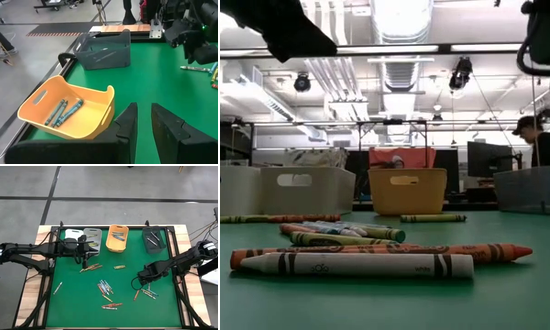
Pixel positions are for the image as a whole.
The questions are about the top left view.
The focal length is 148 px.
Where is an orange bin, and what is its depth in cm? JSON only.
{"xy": [90, 123], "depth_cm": 37.9}
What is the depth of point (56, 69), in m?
1.998
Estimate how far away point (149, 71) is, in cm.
49.9
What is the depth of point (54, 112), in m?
0.405
